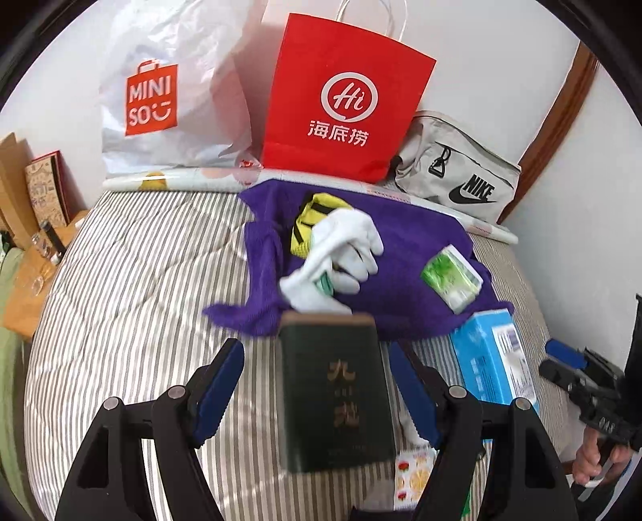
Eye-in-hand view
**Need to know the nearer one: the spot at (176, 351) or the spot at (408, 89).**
the spot at (176, 351)

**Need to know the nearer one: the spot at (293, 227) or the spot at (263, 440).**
the spot at (263, 440)

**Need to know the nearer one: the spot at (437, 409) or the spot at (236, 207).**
the spot at (437, 409)

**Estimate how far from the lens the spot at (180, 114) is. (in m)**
approximately 0.221 metres

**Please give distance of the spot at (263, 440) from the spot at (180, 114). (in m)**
approximately 0.366 metres

